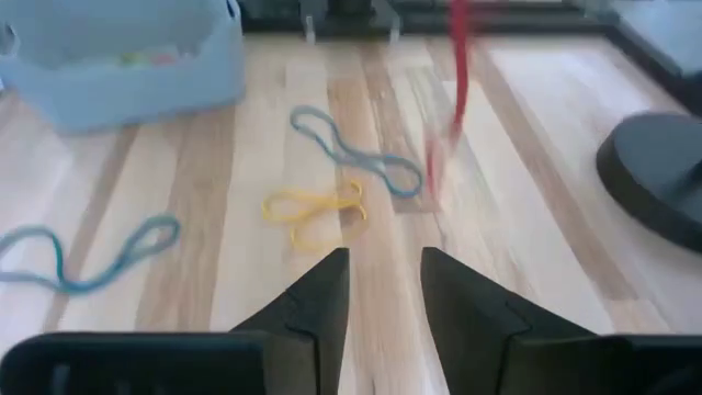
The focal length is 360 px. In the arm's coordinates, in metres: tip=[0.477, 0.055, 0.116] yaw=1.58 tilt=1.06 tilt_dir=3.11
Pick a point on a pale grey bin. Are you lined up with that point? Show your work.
Pale grey bin: at (91, 93)
Where the gripper would land, going straight down: (355, 372)
Offset right in the picture ~ -0.222 m
Offset up in the picture ~ 0.198 m
Picture right, in the arm's axes = (cos(yaw), sin(yaw)) = (cos(1.58), sin(1.58)) = (-0.009, 1.000)
Picture up, in the arm's axes = (-sin(yaw), cos(yaw)) = (-1.000, -0.009)
Move = offset right * picture right + offset up * picture up = -0.222 * (-0.009, 1.000) + 0.198 * (-1.000, -0.009) = (-0.196, -0.224) m
New position = tip + move = (0.477, 0.055) + (-0.196, -0.224) = (0.281, -0.169) m
Length of the move = sqrt((-0.196)**2 + (-0.224)**2) = 0.298 m
Lined up (within 0.02 m)? 0.298 >= 0.02, so no
